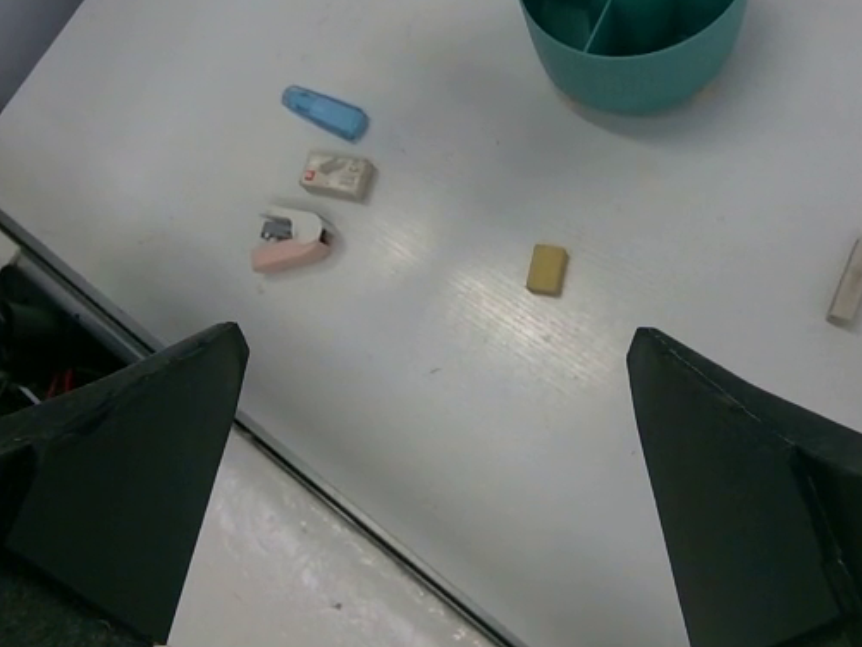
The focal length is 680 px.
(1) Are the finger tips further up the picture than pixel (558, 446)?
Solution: Yes.
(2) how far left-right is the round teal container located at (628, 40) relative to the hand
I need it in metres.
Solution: 0.120 m to the right.
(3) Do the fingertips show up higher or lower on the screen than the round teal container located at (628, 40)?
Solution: Lower.
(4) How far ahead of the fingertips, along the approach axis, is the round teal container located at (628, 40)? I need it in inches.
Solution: 12.9 in.
